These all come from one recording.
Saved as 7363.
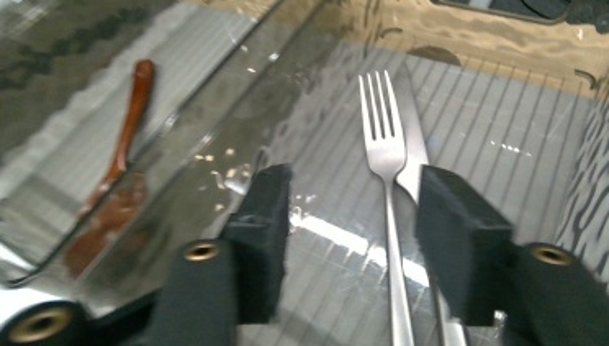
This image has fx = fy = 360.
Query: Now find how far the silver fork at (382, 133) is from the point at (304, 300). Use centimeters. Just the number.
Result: 11.0
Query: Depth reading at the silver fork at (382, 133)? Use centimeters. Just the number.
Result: 22.4
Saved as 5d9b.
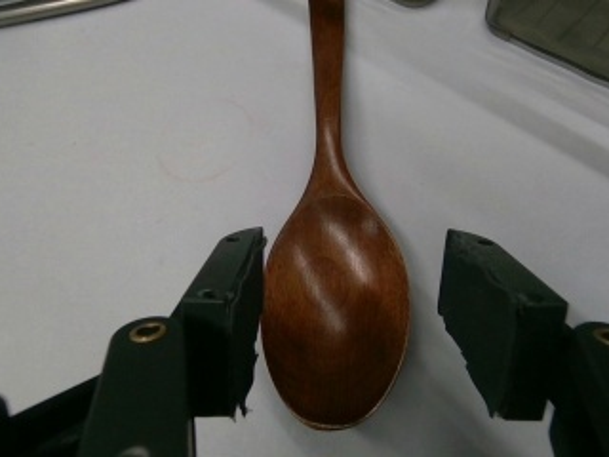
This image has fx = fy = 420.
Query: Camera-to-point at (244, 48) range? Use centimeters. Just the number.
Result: 17.6
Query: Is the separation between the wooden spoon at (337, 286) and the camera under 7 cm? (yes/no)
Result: No.
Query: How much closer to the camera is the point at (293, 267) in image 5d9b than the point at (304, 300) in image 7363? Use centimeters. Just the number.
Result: 8.3
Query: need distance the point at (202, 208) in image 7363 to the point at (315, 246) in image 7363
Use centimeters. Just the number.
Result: 6.3
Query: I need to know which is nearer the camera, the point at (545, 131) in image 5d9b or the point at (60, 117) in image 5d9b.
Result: point at (545, 131) in image 5d9b
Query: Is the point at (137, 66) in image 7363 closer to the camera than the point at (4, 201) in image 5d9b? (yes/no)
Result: No.
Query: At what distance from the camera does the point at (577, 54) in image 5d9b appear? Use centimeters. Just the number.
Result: 13.6
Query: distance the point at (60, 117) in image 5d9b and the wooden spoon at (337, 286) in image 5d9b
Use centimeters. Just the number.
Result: 15.4
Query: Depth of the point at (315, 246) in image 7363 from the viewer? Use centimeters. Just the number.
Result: 19.5
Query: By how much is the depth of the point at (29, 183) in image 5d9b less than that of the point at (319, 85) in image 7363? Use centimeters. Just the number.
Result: 5.6
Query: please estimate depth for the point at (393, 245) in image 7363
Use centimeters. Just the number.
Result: 18.6
